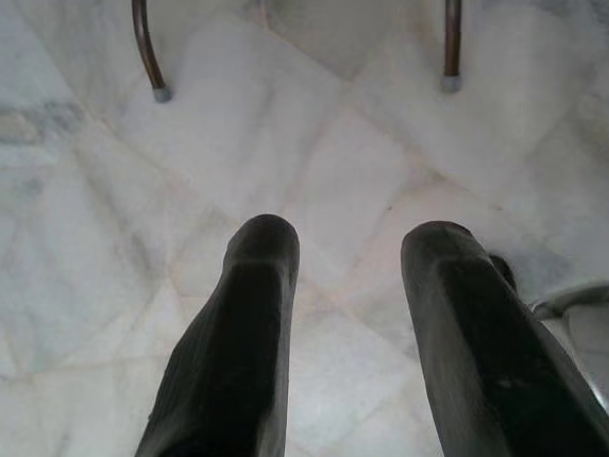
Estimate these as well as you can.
> How do the surface at <315, 304> and the marble floor near <84, 230> compare, which is closer to the camera? Answer in JSON.
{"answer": "surface at <315, 304>"}
> Guess how far the surface at <356, 197> is from the lens. [centimeters] Answer in JSON.
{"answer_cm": 61.2}
> Check which of the surface at <300, 112> and the surface at <420, 232> is farther from the camera. Answer in JSON.
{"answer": "surface at <300, 112>"}
